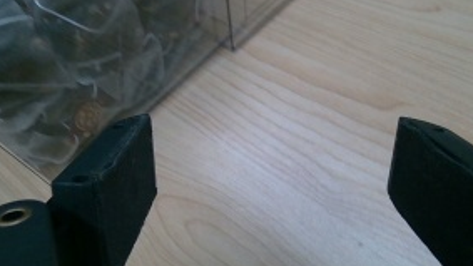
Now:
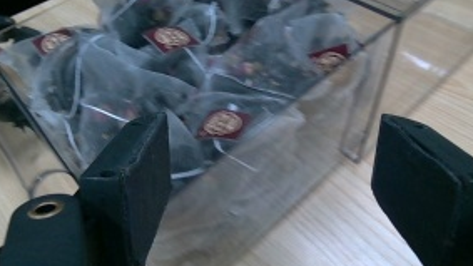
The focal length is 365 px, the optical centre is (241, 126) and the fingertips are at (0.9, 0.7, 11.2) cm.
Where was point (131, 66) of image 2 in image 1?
out of view
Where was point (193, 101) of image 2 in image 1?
out of view
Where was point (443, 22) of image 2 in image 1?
out of view
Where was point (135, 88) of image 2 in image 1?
out of view
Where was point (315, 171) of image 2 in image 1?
[186, 60]
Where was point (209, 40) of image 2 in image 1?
out of view
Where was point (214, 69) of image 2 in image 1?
out of view
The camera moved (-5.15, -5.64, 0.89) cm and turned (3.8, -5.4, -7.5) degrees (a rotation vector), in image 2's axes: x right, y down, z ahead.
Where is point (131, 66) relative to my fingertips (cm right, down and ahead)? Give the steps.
Same point in image 1: out of view, so can't triangulate
Depth ≈ 16.2 cm
Right of the camera = (x - centre x) · depth / focal length = (131 - 241) · 16.2 / 365 = -4.9 cm
Down from the camera = (y - centre y) · depth / focal length = (66 - 126) · 16.2 / 365 = -2.7 cm
Offset = (right, down, depth) - fingertips = (-4.9, -2.7, 16.2) - (0.9, 0.7, 11.2) = (-5.8, -3.4, 5.0) cm
Between the fingers? no
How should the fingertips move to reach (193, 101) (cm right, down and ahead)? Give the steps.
Same point in image 1: out of view, so can't triangulate
Depth ≈ 16.2 cm
Right of the camera = (x - centre x) · depth / focal length = (193 - 241) · 16.2 / 365 = -2.1 cm
Down from the camera = (y - centre y) · depth / focal length = (101 - 126) · 16.2 / 365 = -1.1 cm
Offset = (right, down, depth) - fingertips = (-2.1, -1.1, 16.2) - (0.9, 0.7, 11.2) = (-3.0, -1.8, 5.0) cm
Between the fingers? no
